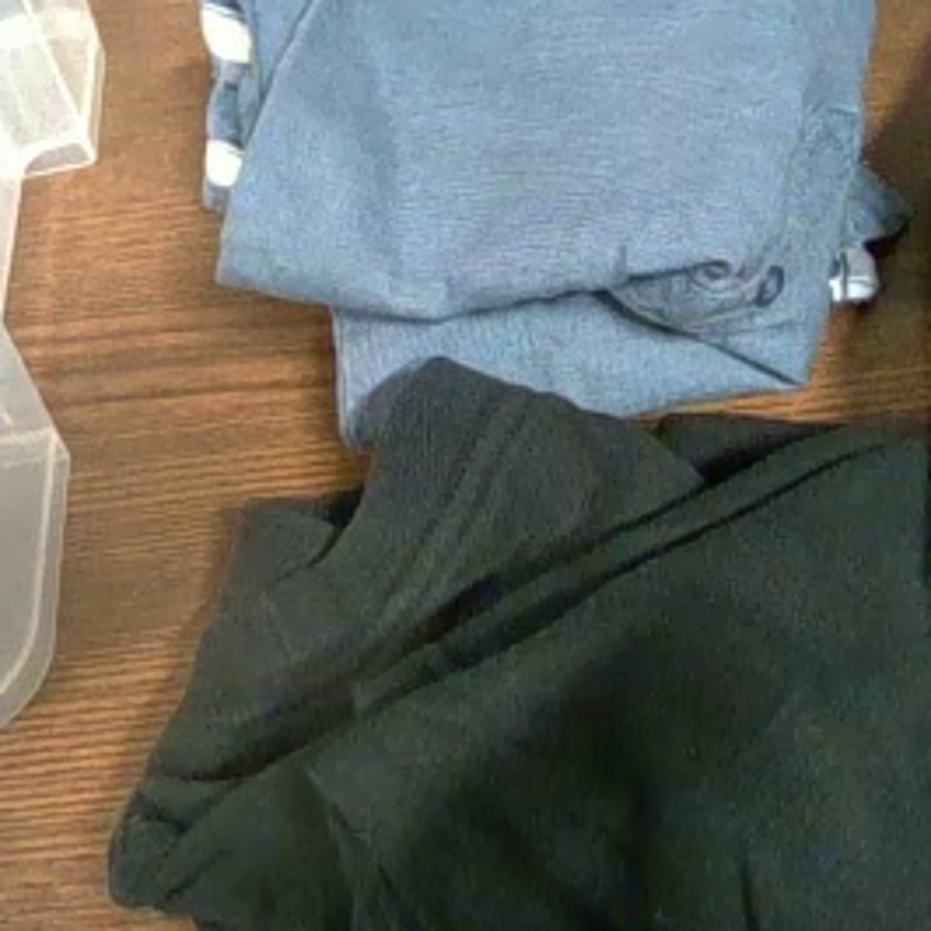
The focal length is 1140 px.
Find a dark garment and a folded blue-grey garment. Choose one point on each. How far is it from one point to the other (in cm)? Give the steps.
Dark garment: pixel (645, 722), depth ≈ 16.8 cm
Folded blue-grey garment: pixel (554, 110), depth ≈ 24.8 cm
Difference across the image ≈ 10.9 cm
Depth difference = 24.8 - 16.8 = 8.0 cm
Distance = sqrt(difference across the image^2 + depth difference^2) = sqrt(10.9^2 + 8.0^2) = 13.5 cm
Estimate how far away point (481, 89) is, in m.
0.254
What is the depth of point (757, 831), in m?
0.161
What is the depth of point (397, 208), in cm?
23.9
